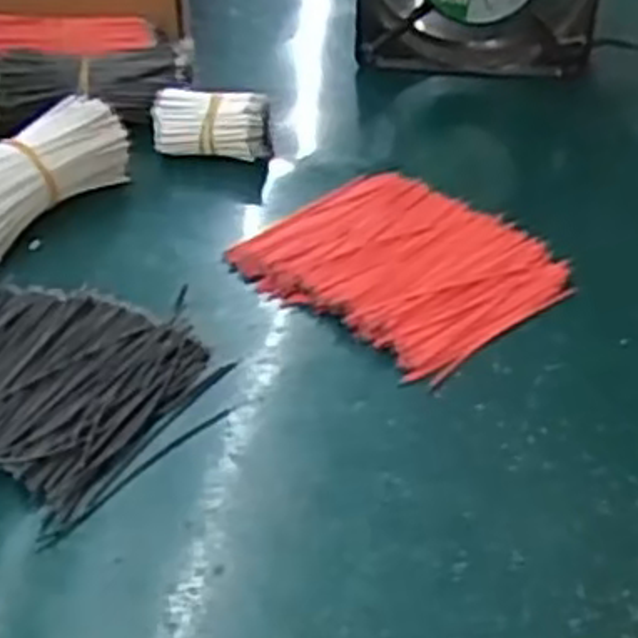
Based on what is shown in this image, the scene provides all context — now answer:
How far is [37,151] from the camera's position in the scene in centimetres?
45.0

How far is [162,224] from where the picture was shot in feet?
1.53

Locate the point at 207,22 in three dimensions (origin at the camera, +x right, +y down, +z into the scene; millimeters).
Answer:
(-63, -169, 612)

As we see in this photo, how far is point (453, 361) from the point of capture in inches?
15.53

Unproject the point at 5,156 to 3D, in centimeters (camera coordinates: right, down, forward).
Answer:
(-12.9, -6.7, 44.4)

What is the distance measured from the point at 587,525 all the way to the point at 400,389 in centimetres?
8.0

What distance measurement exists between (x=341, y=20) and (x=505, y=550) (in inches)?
14.59

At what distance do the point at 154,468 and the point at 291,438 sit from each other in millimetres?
46

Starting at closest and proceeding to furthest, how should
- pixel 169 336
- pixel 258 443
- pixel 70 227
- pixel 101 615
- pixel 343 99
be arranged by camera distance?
pixel 101 615, pixel 258 443, pixel 169 336, pixel 70 227, pixel 343 99

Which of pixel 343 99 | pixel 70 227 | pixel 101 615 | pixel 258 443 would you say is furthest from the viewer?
pixel 343 99

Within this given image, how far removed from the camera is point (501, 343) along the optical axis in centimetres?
40.2

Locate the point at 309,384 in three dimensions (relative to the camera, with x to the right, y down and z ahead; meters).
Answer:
(-0.003, 0.023, 0.381)

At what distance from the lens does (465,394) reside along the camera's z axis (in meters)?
0.38

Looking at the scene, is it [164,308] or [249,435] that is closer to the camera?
[249,435]

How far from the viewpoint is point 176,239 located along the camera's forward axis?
0.46 meters

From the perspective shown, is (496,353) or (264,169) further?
(264,169)

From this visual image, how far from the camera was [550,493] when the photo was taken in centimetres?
34.8

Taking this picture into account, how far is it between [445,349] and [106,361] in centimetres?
12.2

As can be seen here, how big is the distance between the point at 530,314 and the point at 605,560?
0.12m

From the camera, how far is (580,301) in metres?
0.42

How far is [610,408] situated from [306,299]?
119 millimetres

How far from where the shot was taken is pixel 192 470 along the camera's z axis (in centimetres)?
35.0

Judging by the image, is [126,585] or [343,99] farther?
[343,99]
